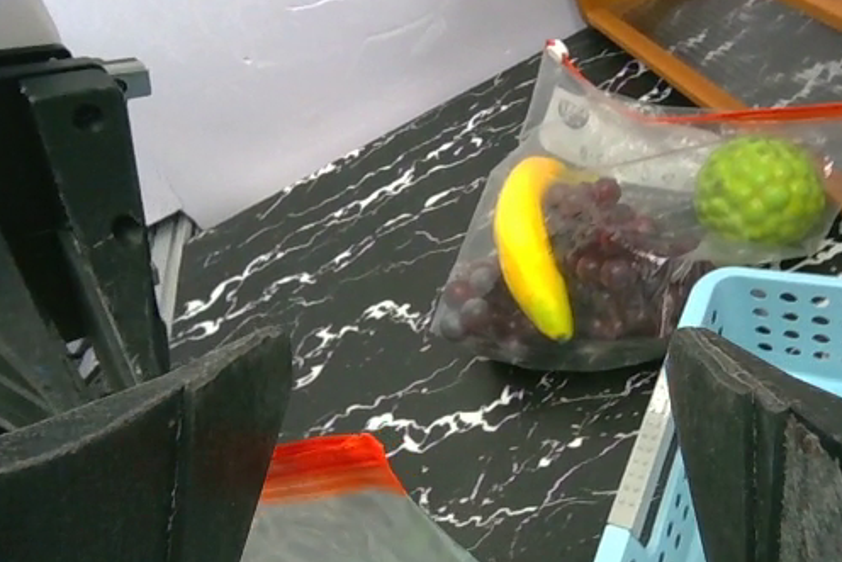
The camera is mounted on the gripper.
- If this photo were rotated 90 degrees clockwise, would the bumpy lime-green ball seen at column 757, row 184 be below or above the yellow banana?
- Below.
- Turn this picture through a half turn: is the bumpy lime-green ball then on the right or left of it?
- Left.
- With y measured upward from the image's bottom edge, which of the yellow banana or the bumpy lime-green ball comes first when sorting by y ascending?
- The yellow banana.
